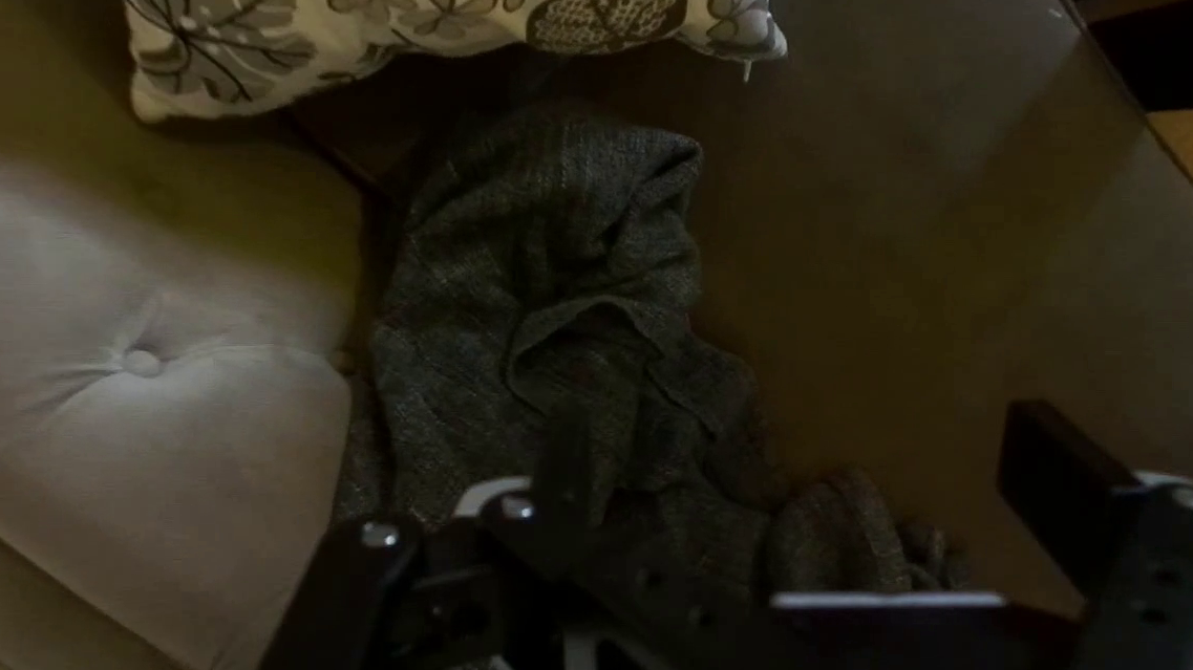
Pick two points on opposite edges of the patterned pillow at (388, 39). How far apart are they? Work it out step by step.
Physical size ≈ 43.0 cm
Edges: (129, 39), (787, 39)
Apparent size = 787 - 129 = 658 px
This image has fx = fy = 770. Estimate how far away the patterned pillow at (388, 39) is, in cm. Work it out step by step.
Distance from the camera = focal length · physical size / apparent size = 770 · 43.0 / 658 = 50.3 cm
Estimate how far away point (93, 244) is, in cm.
44.9
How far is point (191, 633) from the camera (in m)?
0.40
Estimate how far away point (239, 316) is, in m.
0.50
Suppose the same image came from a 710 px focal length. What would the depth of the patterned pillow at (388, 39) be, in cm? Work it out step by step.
Distance from the camera = focal length · physical size / apparent size = 710 · 43.0 / 658 = 46.4 cm
